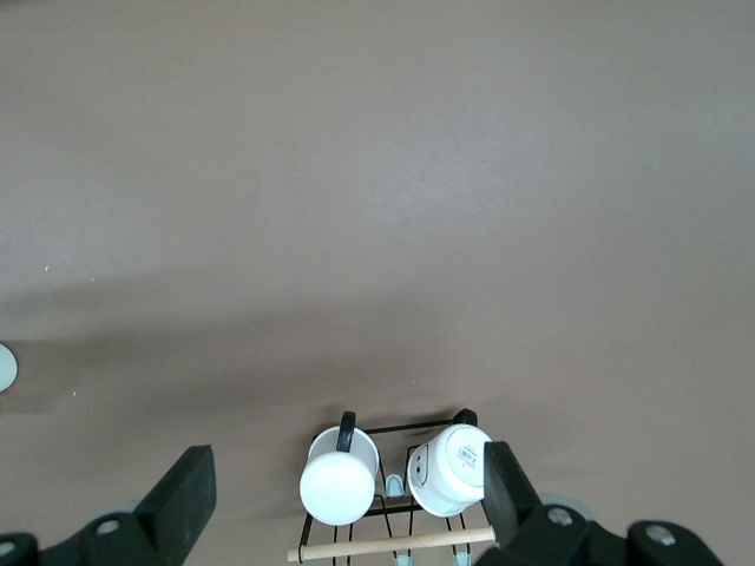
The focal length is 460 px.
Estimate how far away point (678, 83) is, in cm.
60.7
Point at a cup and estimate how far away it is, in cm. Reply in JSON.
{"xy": [336, 486], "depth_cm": 51.5}
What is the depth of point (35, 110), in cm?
60.8
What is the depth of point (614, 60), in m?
0.60
